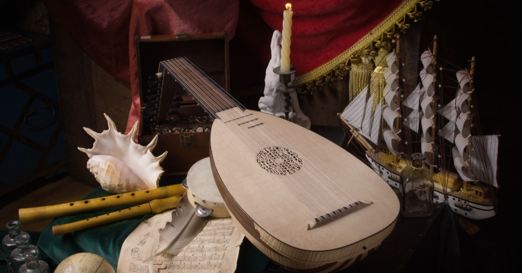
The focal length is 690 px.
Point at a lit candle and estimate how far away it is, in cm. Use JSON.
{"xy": [286, 39], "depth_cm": 178.2}
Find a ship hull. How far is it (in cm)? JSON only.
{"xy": [438, 194], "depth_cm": 182.3}
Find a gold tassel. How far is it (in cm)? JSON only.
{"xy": [380, 80], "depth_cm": 199.9}
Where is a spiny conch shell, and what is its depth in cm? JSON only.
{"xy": [123, 160], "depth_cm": 194.7}
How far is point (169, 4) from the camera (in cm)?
221.3
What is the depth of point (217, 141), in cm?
168.3
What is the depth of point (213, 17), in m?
2.246
